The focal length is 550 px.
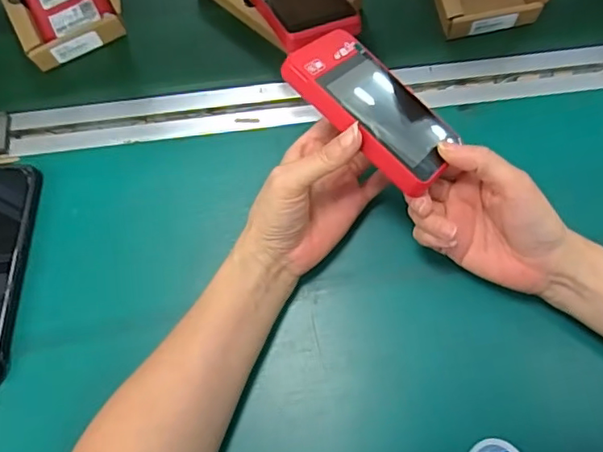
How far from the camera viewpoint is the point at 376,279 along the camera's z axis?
15.96 inches

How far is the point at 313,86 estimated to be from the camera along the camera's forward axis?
0.34 meters

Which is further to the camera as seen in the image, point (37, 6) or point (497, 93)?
point (37, 6)

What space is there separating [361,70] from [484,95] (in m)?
0.14

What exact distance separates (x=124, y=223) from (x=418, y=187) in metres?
0.24

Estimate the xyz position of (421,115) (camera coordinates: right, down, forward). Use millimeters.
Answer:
(80, -74, 362)

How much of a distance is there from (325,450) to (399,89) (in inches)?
9.75

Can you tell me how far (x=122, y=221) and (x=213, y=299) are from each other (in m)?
0.13

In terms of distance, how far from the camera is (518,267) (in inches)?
13.94

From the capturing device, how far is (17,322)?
1.379 feet

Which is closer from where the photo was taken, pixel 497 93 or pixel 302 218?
pixel 302 218

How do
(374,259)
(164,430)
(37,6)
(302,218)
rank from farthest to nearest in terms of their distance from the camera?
(37,6) > (374,259) > (302,218) > (164,430)

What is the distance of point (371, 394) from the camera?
38.6 centimetres

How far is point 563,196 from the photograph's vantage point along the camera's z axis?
0.41 meters

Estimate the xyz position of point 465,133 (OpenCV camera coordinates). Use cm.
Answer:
(13.4, -7.6, 43.9)

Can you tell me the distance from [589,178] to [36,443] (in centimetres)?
45.0

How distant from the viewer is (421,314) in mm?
397

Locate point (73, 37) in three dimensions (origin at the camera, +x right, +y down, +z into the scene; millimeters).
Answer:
(-191, -160, 481)

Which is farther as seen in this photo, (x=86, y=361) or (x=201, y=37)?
(x=201, y=37)

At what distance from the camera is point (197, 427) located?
1.133 ft

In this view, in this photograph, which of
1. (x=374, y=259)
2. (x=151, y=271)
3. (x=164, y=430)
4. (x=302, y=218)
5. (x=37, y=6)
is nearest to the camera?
(x=164, y=430)

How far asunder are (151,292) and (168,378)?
11.5cm

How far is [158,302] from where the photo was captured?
0.45 m
